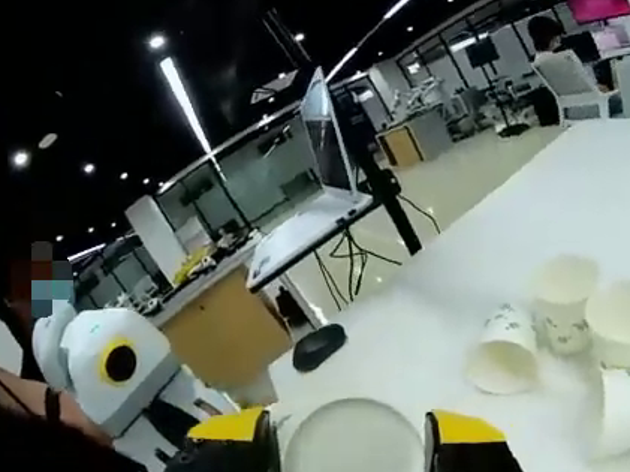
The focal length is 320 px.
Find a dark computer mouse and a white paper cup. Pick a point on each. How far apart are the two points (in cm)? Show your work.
Dark computer mouse: pixel (323, 340), depth ≈ 49.3 cm
White paper cup: pixel (503, 369), depth ≈ 27.2 cm
Difference across the image ≈ 19.2 cm
Depth difference = 49.3 - 27.2 = 22.1 cm
Straight-line distance = √(difference across the image² + depth difference²) = √(19.2² + 22.1²) = 29.3 cm
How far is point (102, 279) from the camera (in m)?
4.302
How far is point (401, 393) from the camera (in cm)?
34.2
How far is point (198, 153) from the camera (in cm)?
465.9
